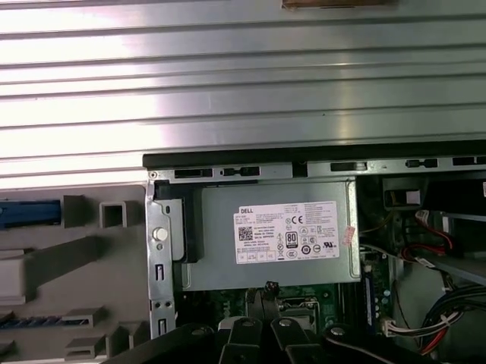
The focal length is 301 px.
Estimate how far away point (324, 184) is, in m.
0.223
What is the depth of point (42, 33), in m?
0.380
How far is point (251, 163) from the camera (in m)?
0.212
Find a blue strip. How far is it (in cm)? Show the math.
Position in the image: (31, 213)
Endpoints: (30, 200), (31, 225)
Span in pixels = sqrt((31 - 30)**2 + (225 - 200)**2) = 25 px
True span ~ 2.4 cm
Distance from the camera = focal length * true span / span in pixels = 301 * 2.4 / 25 = 28.9 cm
